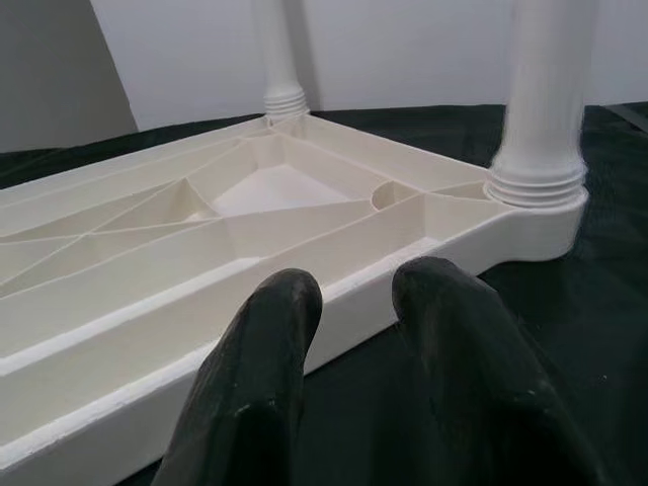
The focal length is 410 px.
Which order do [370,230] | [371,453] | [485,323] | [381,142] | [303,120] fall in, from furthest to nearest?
[303,120] > [381,142] > [370,230] > [371,453] > [485,323]

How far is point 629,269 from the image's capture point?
0.209 m

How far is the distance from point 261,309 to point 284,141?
1.197 feet

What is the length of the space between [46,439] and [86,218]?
18.4 cm

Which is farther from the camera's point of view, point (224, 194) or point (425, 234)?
point (224, 194)

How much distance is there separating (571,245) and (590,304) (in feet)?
0.140

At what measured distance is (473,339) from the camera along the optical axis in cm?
6.4

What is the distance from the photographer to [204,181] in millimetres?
358

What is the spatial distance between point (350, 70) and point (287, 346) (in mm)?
480

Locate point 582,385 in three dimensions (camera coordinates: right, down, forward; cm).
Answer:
(9.9, 5.6, 15.6)

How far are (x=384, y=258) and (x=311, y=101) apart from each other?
1.140ft

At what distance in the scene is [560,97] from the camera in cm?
19.0

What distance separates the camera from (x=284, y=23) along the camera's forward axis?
481 mm

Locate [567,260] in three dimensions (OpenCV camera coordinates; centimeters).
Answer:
(13.1, 1.2, 22.0)

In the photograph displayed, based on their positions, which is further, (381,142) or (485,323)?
(381,142)

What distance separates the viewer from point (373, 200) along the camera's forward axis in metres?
0.258

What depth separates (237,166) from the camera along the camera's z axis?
39.3cm

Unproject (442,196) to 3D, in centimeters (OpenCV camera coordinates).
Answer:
(6.7, -2.3, 23.3)

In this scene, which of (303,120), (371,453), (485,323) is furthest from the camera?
(303,120)

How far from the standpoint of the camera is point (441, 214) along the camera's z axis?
23.4 centimetres

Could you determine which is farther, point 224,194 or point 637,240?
point 224,194

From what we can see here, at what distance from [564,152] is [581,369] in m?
0.104

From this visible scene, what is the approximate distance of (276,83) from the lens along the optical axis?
0.499 m
